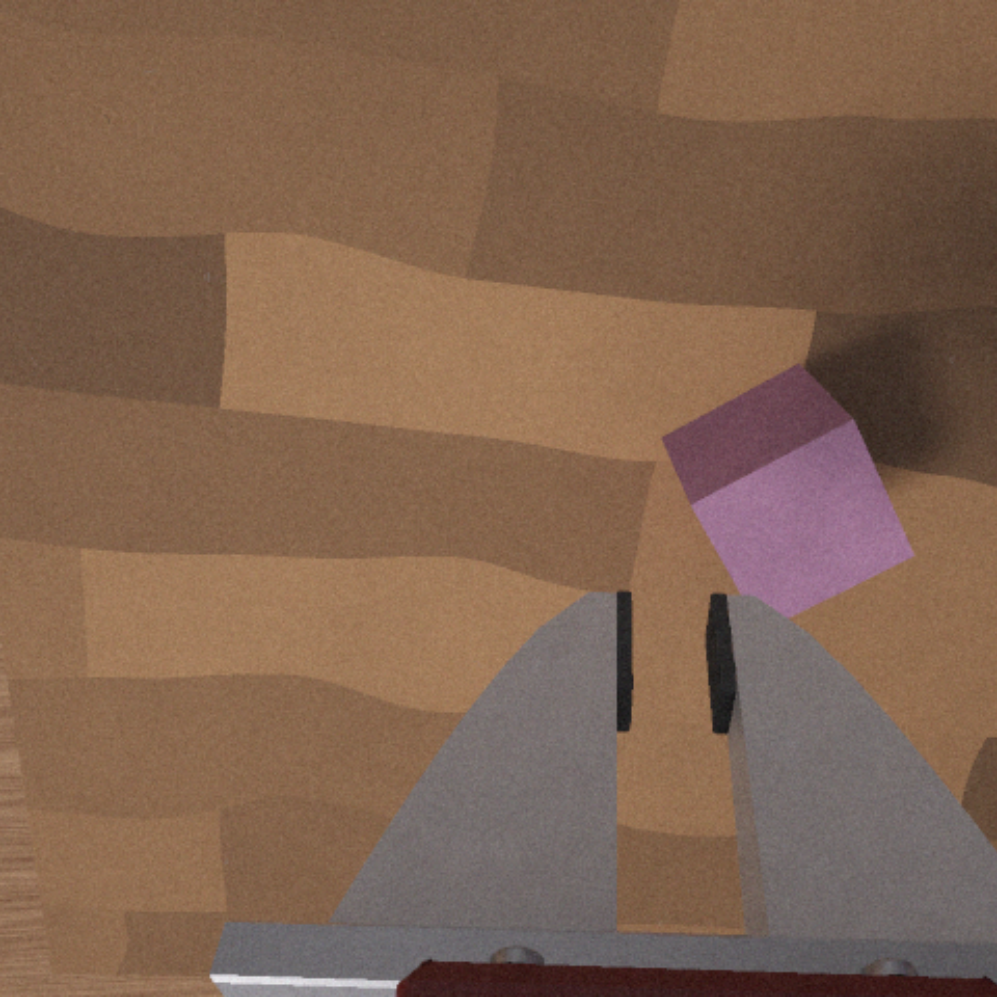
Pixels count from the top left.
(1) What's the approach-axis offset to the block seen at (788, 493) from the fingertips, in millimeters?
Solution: 70 mm
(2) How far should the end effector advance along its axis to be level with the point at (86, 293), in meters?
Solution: 0.102 m
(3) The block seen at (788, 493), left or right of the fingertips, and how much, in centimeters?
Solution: right: 3.3 cm
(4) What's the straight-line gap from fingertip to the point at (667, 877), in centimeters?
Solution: 21.7 cm
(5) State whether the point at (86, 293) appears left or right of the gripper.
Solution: left
